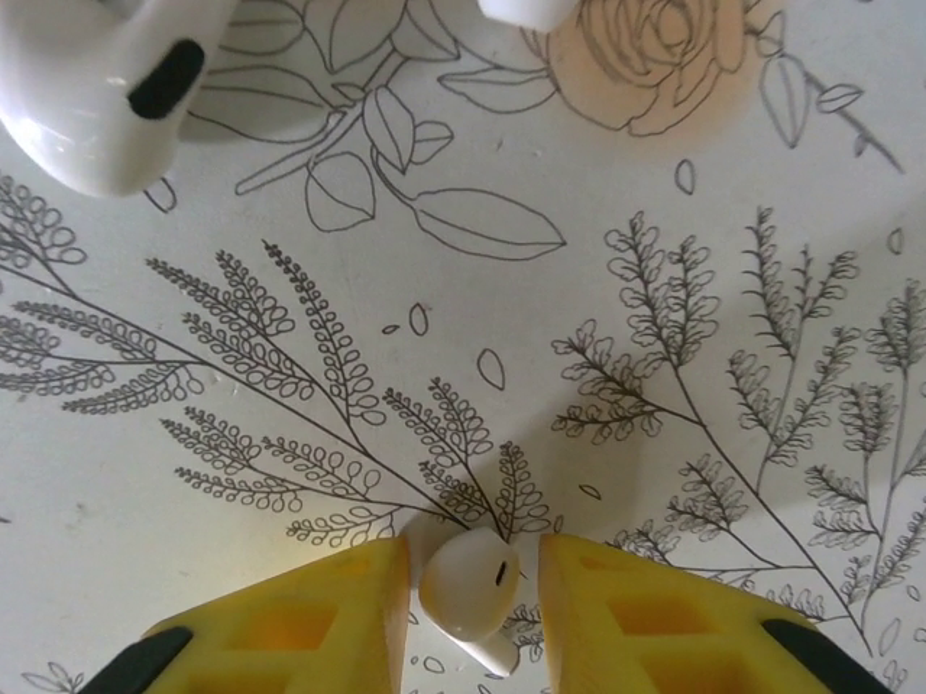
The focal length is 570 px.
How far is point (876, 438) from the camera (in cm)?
10.1
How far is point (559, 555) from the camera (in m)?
0.080
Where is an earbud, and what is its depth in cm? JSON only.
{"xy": [466, 577], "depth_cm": 8.5}
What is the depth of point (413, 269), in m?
0.074
